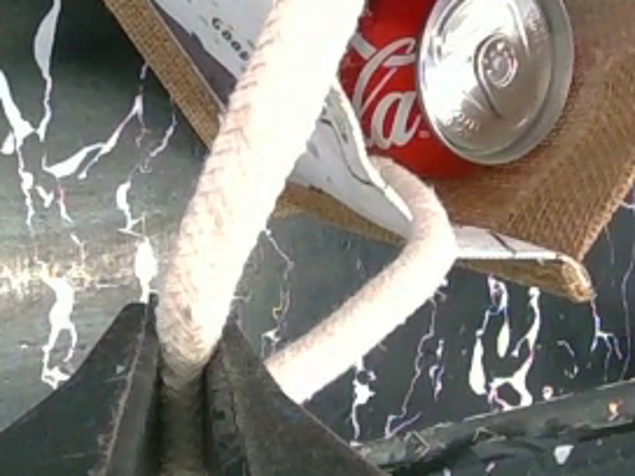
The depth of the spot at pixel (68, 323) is 0.316 m.
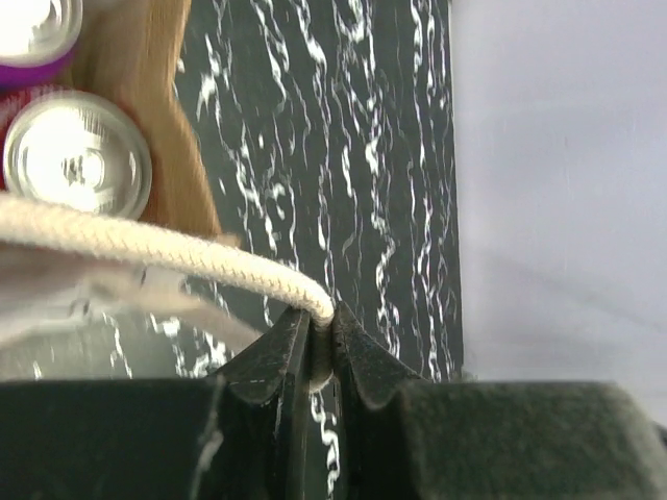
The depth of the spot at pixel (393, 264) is 0.551 m.
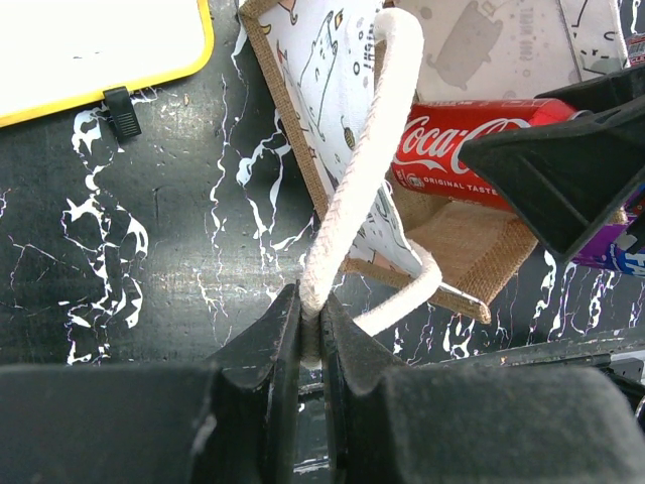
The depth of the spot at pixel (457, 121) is 0.234 m.
